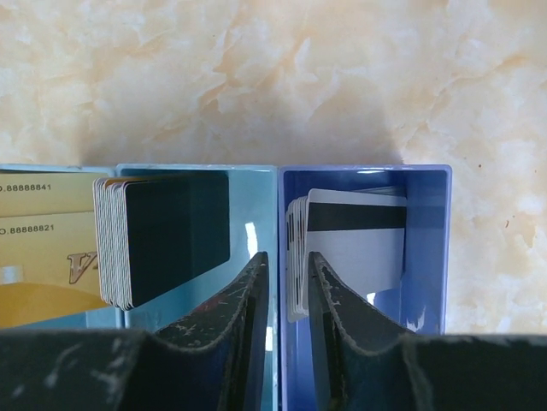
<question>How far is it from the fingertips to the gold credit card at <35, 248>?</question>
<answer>5.0 in away.</answer>
